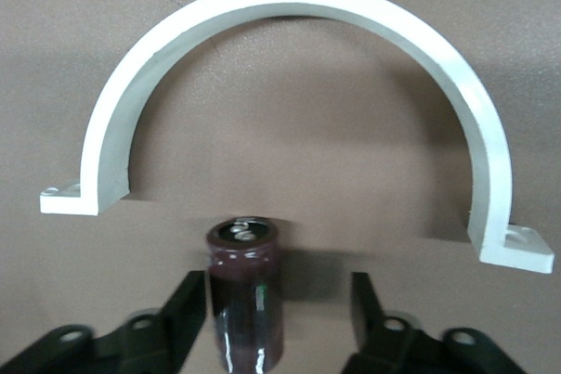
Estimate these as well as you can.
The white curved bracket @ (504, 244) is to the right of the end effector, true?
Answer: Yes
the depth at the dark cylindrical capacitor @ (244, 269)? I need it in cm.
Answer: 13.4
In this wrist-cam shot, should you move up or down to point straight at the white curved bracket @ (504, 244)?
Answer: up
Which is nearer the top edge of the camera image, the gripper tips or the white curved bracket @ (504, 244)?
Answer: The white curved bracket @ (504, 244)
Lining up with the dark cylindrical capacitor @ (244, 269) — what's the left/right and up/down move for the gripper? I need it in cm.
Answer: 1.0 to the left; 2.6 up
